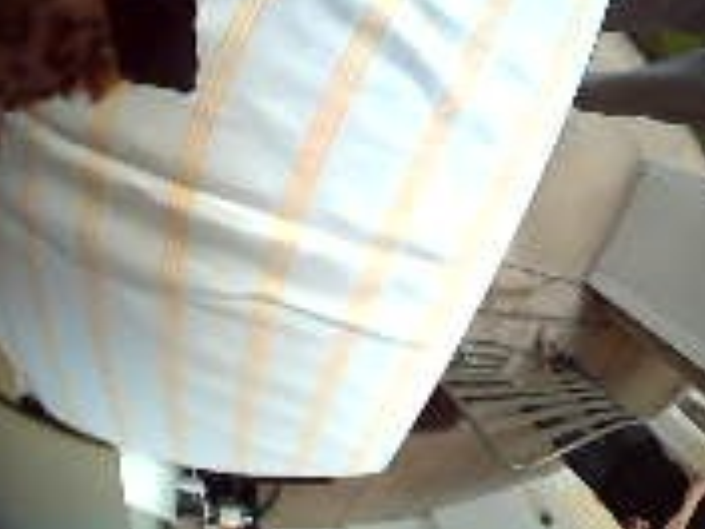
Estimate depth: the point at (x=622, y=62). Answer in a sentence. It's about 0.757 m away.
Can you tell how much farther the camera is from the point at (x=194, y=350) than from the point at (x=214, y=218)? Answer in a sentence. My estimate is 0.046 m.
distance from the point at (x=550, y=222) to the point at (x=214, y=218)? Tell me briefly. Around 1.344 m, point to point.
